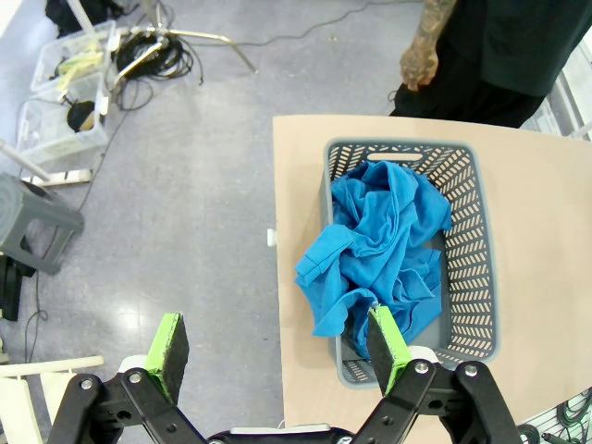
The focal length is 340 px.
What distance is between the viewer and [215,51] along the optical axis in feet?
5.23

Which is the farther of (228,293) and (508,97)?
(228,293)

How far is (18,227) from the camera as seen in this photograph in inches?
38.11

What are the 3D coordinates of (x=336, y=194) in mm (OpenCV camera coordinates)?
(54, -37, 442)

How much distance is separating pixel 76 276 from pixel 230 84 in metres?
1.18

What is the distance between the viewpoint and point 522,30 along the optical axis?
0.48 meters

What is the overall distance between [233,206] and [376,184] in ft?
3.32

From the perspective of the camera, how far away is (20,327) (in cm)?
120.9

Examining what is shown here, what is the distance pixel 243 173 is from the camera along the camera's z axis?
143.0 cm

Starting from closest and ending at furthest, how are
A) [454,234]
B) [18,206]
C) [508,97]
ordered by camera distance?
[454,234] < [508,97] < [18,206]

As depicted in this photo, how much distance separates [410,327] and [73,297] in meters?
1.45

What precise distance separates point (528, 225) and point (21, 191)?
61.59 inches

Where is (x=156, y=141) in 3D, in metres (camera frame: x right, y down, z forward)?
(-0.656, -0.386, 1.459)

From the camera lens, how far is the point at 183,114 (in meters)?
1.50

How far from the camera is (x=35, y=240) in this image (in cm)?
131.6

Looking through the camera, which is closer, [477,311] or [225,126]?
[477,311]

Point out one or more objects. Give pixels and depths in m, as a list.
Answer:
- bright blue garment [379, 240]: 0.396 m

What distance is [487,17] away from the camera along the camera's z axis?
0.51 metres
